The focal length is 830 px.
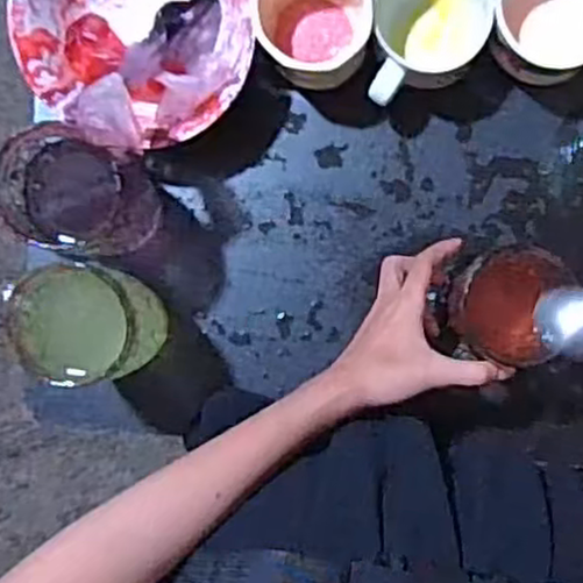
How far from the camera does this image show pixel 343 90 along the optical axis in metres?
0.632

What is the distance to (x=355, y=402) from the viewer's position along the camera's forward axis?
1.679ft

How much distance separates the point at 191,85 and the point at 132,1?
0.092m

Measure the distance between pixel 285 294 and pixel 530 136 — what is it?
0.221 metres

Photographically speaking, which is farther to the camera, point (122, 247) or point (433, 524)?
point (122, 247)

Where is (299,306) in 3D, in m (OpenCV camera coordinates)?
(0.008, 0.013, 0.637)

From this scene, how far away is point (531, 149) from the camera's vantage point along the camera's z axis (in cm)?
62.8

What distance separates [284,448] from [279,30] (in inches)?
12.28

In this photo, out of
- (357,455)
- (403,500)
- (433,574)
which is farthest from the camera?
(357,455)

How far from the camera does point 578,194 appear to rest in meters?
0.624

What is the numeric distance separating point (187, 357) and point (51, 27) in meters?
0.244

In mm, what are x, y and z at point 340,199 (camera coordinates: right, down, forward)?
(39, -67, 637)

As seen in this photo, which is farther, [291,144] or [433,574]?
[291,144]

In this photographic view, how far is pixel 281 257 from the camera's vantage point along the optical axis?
0.637 metres

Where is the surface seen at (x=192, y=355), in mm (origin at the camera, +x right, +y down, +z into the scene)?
(-73, 51, 654)

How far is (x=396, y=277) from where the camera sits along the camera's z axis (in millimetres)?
577

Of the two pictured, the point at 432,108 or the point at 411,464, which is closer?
the point at 411,464

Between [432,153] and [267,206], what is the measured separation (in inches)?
5.12

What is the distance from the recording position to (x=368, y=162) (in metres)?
0.634

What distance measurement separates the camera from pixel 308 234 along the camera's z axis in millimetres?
636

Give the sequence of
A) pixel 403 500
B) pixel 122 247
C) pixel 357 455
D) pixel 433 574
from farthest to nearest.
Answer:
1. pixel 122 247
2. pixel 357 455
3. pixel 403 500
4. pixel 433 574

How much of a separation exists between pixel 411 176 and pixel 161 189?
185 millimetres

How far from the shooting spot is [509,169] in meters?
0.630
